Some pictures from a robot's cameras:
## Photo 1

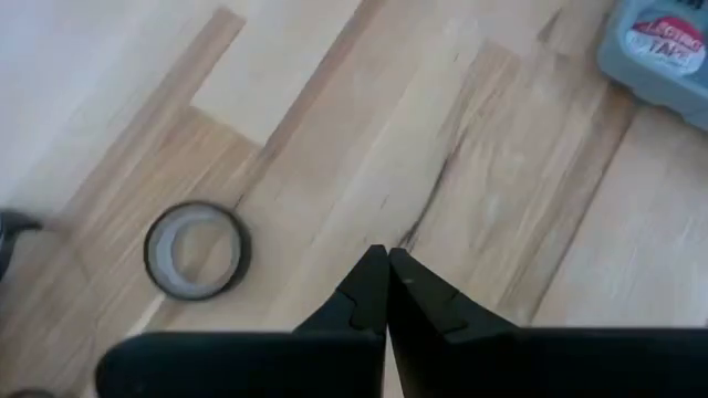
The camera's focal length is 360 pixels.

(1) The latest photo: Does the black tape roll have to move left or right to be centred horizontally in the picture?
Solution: right
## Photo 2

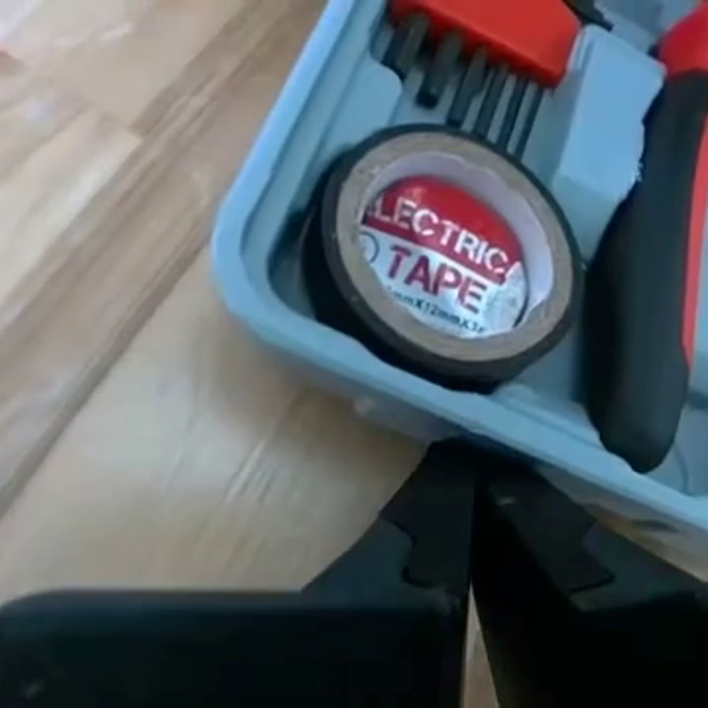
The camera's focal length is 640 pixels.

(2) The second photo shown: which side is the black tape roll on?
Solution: right
